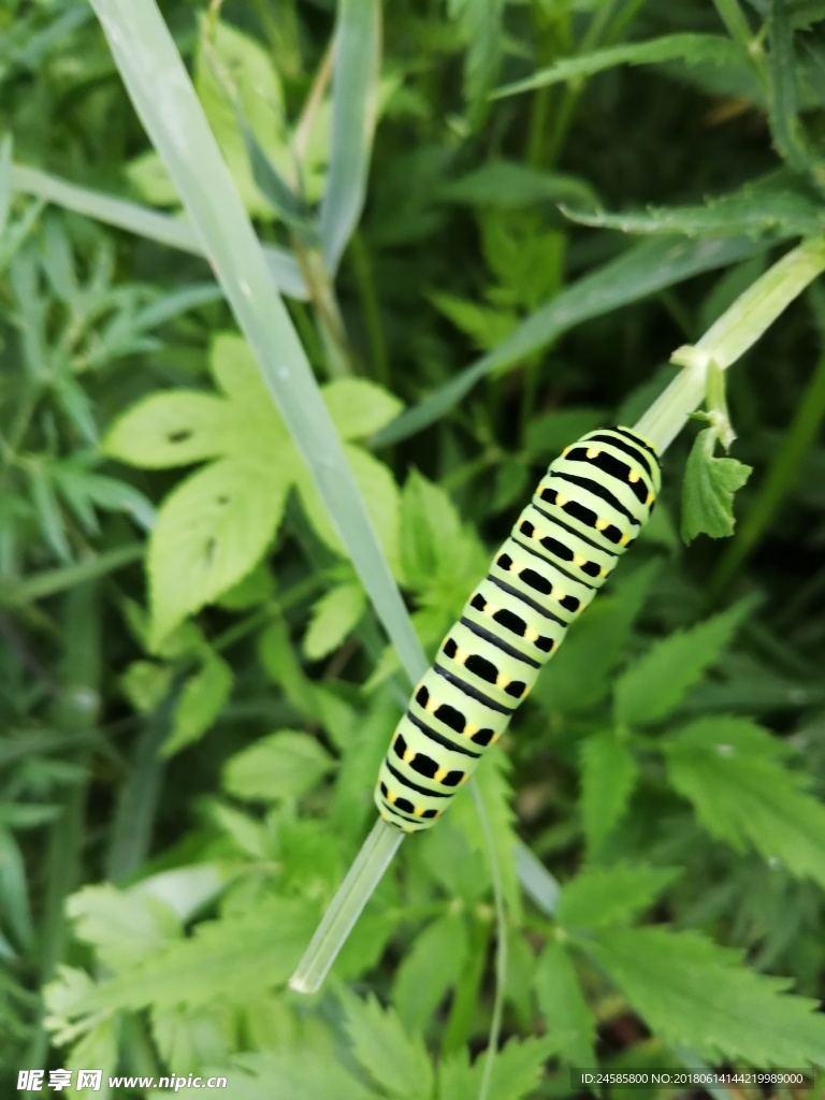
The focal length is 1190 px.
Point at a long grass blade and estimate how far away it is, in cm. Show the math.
Location: (580, 307)
Edges: (375, 439), (768, 241)
Size in the image = √((768 − 375)² + (439 − 241)²) = 440 px
Real size ≈ 5.4 cm
Distance from the camera = focal length × real size ÷ size in the image = 1190 × 5.4 ÷ 440 = 14.6 cm
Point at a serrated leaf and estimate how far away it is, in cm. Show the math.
Location: (198, 964)
Edges: (51, 1010), (315, 924)
Size in the image = √((315 − 51)² + (1010 − 924)²) = 278 px
Real size ≈ 3.1 cm
Distance from the camera = focal length × real size ÷ size in the image = 1190 × 3.1 ÷ 278 = 13.3 cm
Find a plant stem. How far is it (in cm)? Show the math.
Location: (347, 906)
Edges: (299, 992), (393, 826)
Size in the image = √((393 − 299)² + (992 − 826)²) = 191 px
Real size ≈ 2.0 cm
Distance from the camera = focal length × real size ÷ size in the image = 1190 × 2.0 ÷ 191 = 12.5 cm
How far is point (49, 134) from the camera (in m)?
0.170
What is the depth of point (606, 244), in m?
0.196
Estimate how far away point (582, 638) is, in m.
0.153
